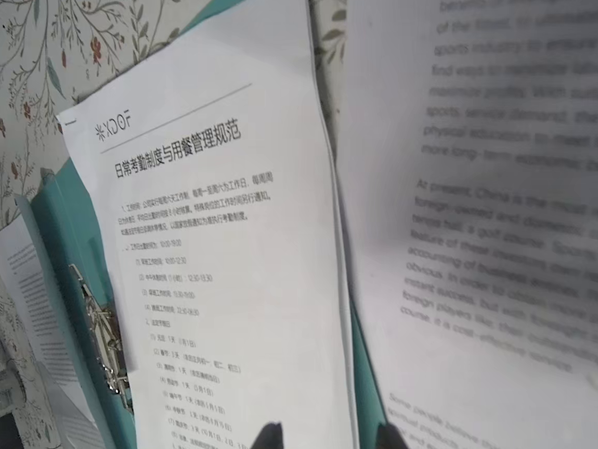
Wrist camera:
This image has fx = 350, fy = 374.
- Does a leftward translation of the gripper move it away from the silver metal clip at (103, 325)? Reply YES or NO.
- NO
- Moving 21 cm along the pointing direction, do the gripper's fingertips overshoot the silver metal clip at (103, 325)? Reply YES or NO.
- YES
